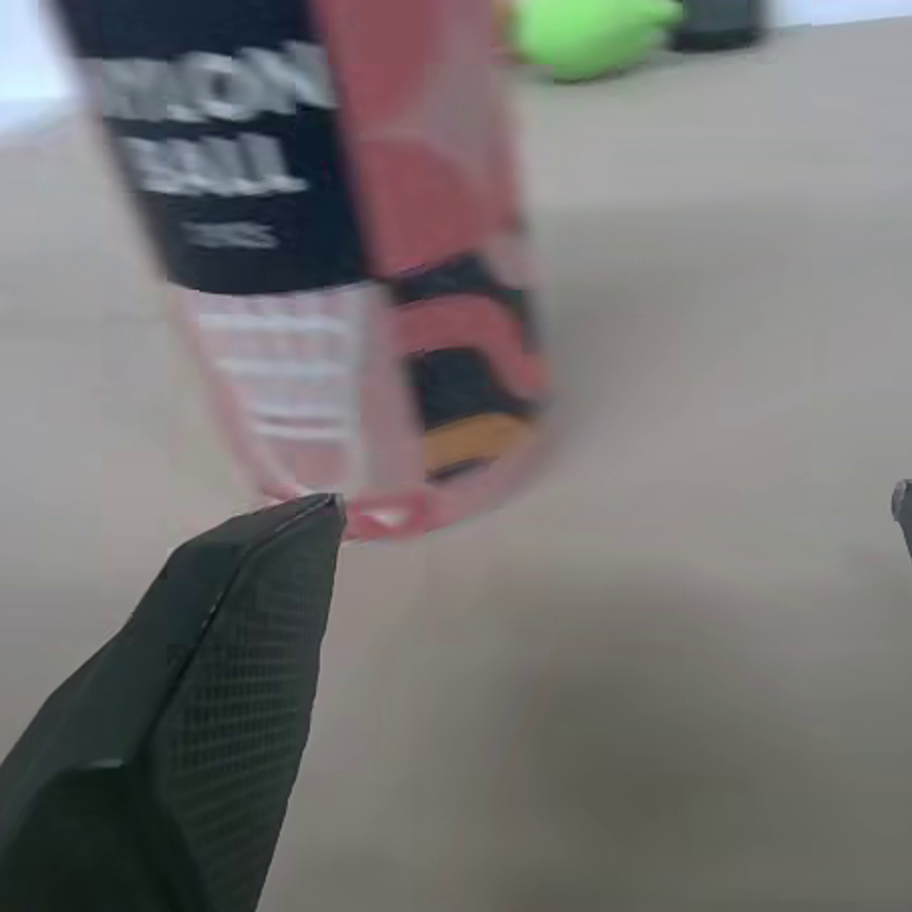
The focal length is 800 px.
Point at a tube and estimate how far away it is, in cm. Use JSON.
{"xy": [363, 264], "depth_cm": 12.8}
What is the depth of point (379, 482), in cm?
15.2
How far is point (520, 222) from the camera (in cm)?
15.1
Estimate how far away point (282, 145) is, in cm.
11.5
